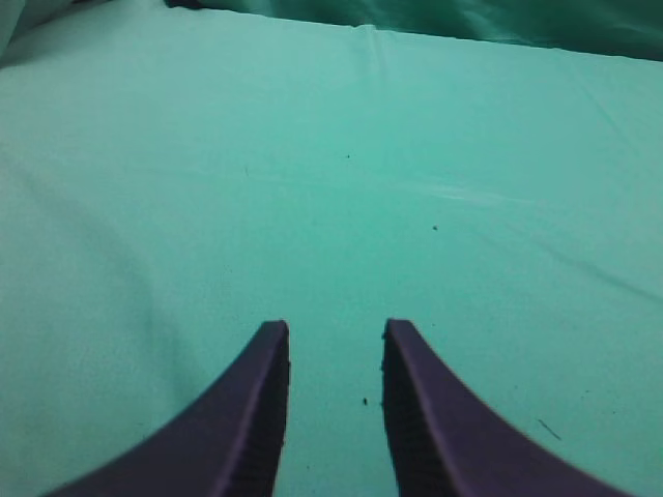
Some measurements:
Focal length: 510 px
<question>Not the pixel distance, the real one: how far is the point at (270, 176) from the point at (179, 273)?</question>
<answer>11.5 cm</answer>
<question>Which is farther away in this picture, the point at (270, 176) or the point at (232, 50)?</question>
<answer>the point at (232, 50)</answer>
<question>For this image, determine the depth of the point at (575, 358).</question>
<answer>28.0 cm</answer>
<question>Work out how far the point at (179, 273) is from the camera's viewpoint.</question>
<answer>30.7 cm</answer>
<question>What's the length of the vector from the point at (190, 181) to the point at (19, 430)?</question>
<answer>19.7 cm</answer>
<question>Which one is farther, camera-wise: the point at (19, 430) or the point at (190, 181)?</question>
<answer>the point at (190, 181)</answer>
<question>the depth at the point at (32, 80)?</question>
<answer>46.6 cm</answer>
